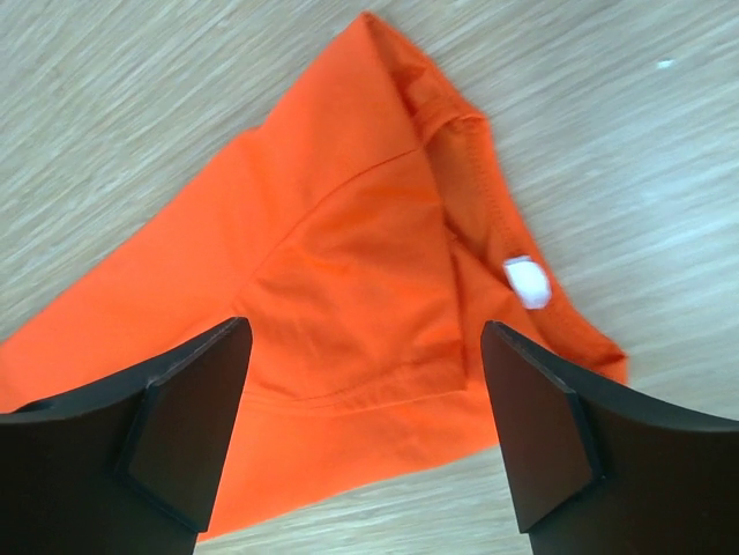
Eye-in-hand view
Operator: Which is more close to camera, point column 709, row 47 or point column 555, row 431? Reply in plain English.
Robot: Point column 555, row 431, it seems.
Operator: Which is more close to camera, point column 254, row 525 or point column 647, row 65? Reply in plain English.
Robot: Point column 647, row 65, it seems.
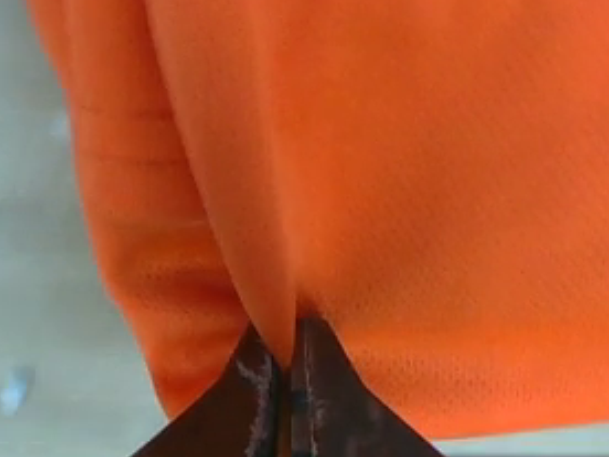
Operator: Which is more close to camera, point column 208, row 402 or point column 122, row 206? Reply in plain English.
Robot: Point column 208, row 402, it seems.
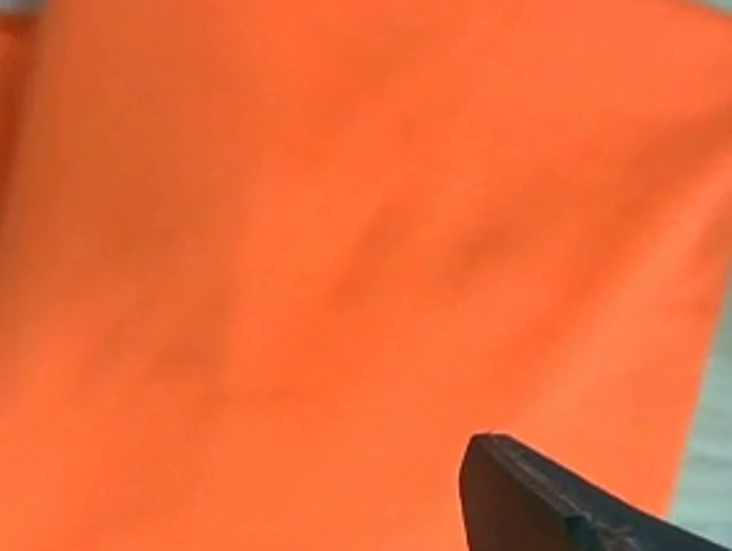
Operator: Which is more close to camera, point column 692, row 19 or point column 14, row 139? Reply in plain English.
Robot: Point column 14, row 139, it seems.
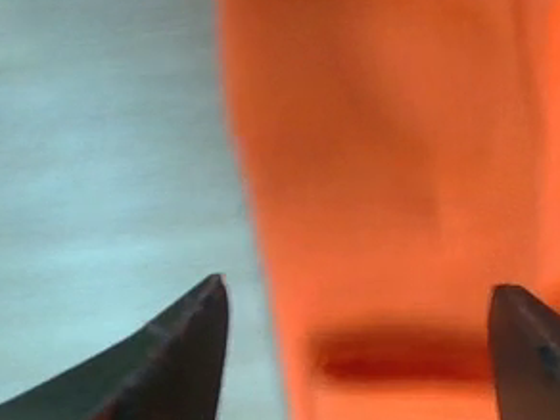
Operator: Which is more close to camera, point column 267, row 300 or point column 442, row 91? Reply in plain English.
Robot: Point column 442, row 91, it seems.
